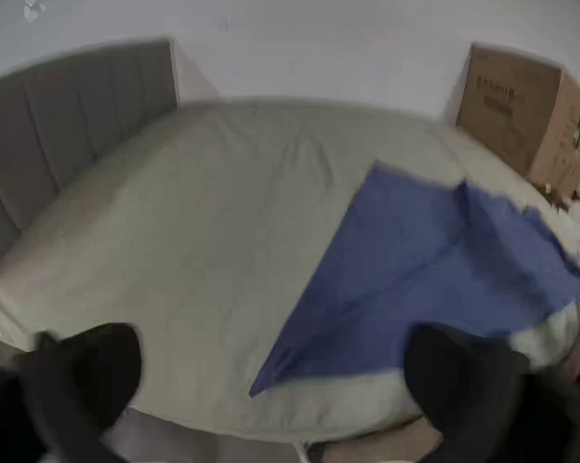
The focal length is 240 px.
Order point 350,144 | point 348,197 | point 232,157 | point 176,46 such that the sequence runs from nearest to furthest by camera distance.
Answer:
point 348,197 → point 232,157 → point 350,144 → point 176,46

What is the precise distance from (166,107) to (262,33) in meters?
0.55

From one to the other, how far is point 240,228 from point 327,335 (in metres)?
0.19

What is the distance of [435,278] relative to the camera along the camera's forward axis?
0.27 metres

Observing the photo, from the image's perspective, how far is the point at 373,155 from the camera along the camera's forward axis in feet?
1.78

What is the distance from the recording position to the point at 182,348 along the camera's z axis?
203 millimetres

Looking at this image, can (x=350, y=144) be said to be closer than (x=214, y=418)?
No

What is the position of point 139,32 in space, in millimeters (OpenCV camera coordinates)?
(-741, -995, 726)

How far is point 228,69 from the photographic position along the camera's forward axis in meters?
0.92

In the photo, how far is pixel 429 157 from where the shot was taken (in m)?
0.57

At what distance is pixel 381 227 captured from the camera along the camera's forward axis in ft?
1.13

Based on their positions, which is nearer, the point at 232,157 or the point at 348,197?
the point at 348,197

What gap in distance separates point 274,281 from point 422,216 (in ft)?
0.90

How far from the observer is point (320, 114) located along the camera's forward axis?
2.578 feet

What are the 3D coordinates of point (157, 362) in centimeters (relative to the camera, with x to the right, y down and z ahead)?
(-12.8, 13.4, 18.7)

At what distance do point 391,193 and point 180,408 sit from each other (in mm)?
444

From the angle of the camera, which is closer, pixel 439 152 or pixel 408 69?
pixel 439 152

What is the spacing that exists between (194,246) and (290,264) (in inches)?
5.19

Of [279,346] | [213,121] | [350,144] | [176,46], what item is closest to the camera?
[279,346]

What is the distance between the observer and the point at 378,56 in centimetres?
85.0

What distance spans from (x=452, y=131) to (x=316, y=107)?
64.0 cm

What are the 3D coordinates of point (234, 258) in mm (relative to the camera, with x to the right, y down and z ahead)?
(-70, 35, 293)

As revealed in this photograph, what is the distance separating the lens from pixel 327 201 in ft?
1.27
